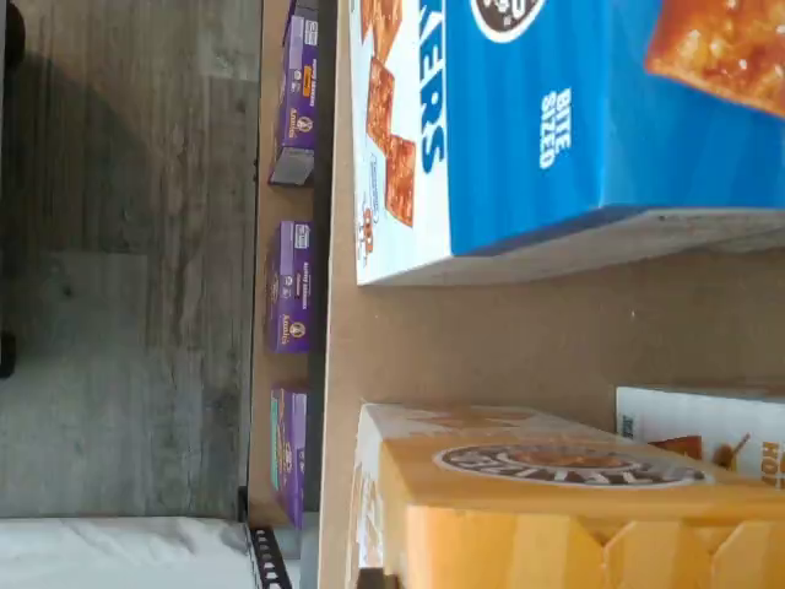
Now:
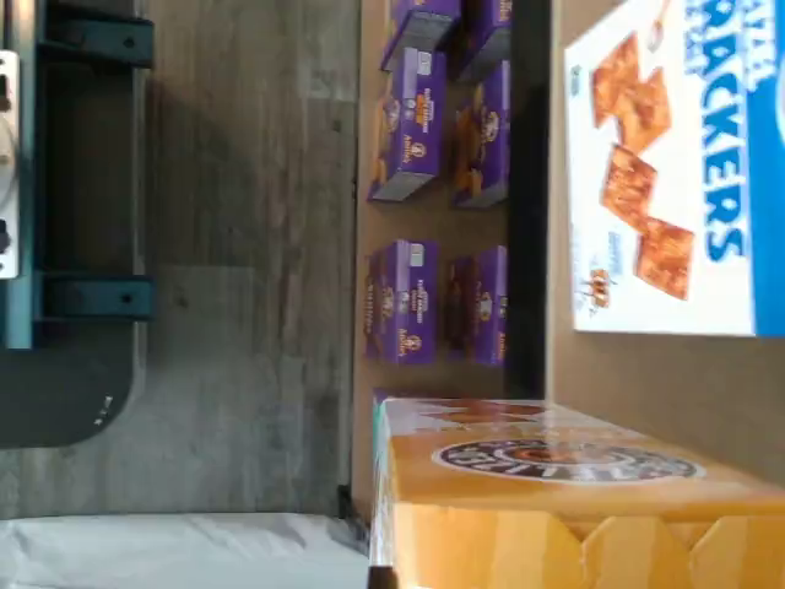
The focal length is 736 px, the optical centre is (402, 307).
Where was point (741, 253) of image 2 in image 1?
[442, 156]
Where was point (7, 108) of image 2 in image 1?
out of view
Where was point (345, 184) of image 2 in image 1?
[249, 169]
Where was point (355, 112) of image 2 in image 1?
[258, 91]
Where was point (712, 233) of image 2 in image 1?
[425, 139]
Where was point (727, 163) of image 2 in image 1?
[434, 48]
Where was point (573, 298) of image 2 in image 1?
[356, 249]
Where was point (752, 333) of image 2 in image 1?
[451, 252]
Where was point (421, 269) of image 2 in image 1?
[306, 251]
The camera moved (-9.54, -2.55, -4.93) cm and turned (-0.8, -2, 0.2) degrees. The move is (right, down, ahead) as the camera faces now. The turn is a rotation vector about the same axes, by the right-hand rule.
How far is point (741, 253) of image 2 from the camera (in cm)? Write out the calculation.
Same point in image 1: (442, 156)
Lens distortion: small
Without the rotation = (442, 156) rotated by (0.8, 2, -0.2) degrees = (467, 145)
Shift in x = 467 − 741 = -274 px
Pixels from centre = 467 − 402 = 65 px
Depth = (focal length × move right − pixels from centre × move ahead) ÷ shift = (736 × (-9.54) − 65 × (-4.93)) ÷ (-274) = (-7021.44 − (-320.45)) ÷ (-274) = -6700.99 ÷ (-274) = 24.5 cm
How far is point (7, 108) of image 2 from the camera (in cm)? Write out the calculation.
Same point in image 1: out of view, so can't triangulate
Estimated depth ≈ 61.8 cm
